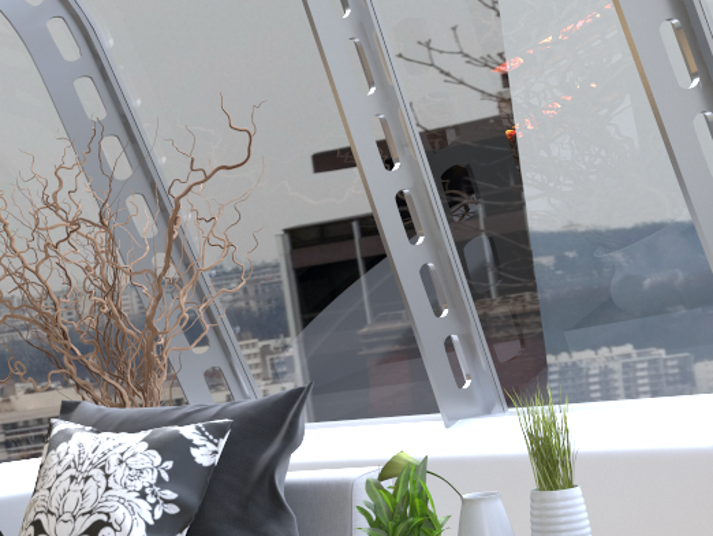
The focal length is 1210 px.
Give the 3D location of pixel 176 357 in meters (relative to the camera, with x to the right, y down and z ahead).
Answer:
(-0.84, 0.42, 5.64)

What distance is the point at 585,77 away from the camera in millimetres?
4166

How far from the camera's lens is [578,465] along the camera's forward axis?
3995 mm

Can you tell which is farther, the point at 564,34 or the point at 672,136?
the point at 564,34

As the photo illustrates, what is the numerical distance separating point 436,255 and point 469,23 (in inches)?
35.3

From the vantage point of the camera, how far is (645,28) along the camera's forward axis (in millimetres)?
3742

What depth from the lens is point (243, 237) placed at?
5.44m

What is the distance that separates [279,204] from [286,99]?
0.48 m

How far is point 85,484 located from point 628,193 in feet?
6.84

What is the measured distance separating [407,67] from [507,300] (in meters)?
0.95

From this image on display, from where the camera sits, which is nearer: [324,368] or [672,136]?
[672,136]

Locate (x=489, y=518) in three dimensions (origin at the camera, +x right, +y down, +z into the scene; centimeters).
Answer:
(30, 56, 274)

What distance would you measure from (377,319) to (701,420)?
1580mm

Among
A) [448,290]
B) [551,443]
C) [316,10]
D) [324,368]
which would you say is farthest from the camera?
[324,368]

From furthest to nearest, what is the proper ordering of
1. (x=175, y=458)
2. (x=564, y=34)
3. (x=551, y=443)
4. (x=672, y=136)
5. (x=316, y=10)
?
(x=316, y=10), (x=564, y=34), (x=672, y=136), (x=175, y=458), (x=551, y=443)

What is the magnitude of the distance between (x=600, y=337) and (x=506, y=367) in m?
0.45

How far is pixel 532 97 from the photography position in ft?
14.2

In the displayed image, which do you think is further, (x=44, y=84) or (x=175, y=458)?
(x=44, y=84)

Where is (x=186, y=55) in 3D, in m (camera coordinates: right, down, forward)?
(-0.74, -0.93, 5.29)

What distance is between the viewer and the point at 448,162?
4.62 meters

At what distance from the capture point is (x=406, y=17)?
4.53 metres

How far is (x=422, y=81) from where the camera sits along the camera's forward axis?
15.0ft

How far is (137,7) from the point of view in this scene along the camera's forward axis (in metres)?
5.38
